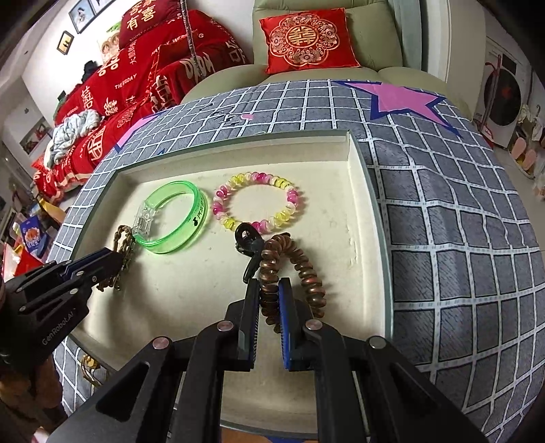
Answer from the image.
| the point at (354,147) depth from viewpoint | 15.1 centimetres |
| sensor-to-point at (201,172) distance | 21.6 centimetres |
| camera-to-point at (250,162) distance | 19.9 centimetres |
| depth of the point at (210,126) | 28.3 centimetres |
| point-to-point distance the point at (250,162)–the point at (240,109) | 15.9 centimetres |
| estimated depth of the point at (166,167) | 21.6 centimetres |
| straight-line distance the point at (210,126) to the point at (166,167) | 11.4 centimetres |
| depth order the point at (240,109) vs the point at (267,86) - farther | the point at (267,86) |
